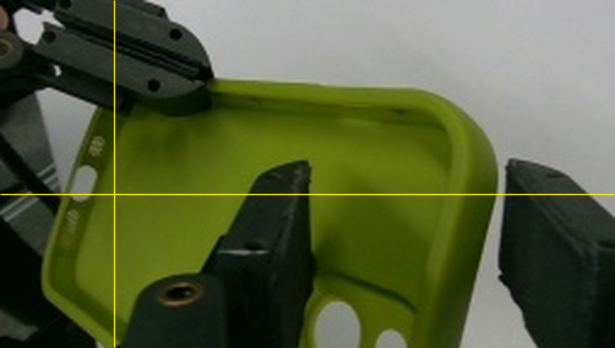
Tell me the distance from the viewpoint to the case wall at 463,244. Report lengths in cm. 8.0
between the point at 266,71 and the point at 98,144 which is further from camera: point at 266,71
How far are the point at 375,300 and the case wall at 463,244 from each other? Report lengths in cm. 2.6
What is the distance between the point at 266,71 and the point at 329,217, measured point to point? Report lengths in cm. 22.8
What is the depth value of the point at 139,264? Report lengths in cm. 16.3
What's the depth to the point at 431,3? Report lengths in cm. 30.3
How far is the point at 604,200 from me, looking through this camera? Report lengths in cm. 20.3
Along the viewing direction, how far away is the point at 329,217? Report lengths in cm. 11.1
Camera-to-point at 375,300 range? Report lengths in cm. 10.0
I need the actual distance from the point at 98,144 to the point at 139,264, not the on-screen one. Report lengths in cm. 5.0
